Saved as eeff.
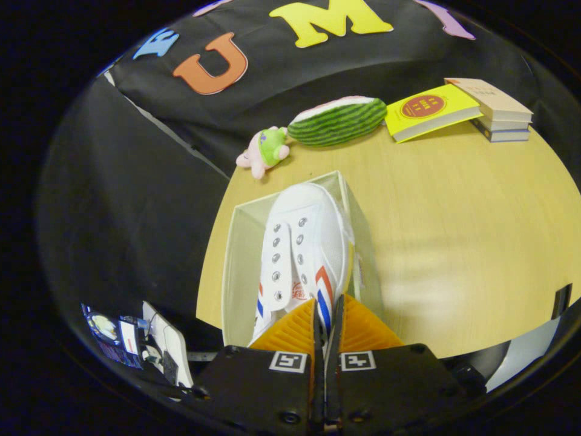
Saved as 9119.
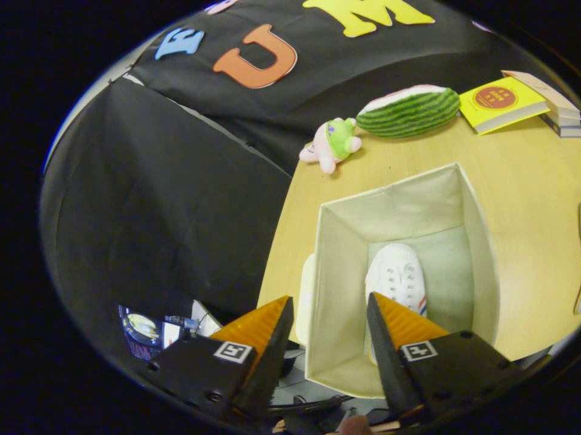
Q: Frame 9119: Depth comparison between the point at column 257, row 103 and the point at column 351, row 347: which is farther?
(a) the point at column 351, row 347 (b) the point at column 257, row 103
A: (b)
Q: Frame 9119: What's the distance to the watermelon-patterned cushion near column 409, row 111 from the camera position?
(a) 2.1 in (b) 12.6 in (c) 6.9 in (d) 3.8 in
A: (b)
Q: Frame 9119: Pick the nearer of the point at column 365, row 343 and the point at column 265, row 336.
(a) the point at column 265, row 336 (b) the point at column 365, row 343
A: (a)
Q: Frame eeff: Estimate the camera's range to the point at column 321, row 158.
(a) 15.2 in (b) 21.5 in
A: (b)
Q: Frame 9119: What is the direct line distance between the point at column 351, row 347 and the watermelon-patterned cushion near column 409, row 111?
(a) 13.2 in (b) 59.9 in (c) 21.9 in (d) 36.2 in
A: (c)
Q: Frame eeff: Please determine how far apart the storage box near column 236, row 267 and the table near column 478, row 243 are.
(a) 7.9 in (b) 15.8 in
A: (b)
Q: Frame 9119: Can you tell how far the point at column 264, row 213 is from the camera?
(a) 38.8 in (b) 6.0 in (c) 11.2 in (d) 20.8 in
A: (a)
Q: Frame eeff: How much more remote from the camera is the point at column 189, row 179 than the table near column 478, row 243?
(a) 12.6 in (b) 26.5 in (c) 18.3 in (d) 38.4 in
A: (b)
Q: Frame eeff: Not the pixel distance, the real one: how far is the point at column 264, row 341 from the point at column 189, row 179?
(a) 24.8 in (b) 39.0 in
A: (b)
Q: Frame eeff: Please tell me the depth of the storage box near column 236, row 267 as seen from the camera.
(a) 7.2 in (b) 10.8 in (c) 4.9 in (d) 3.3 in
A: (b)
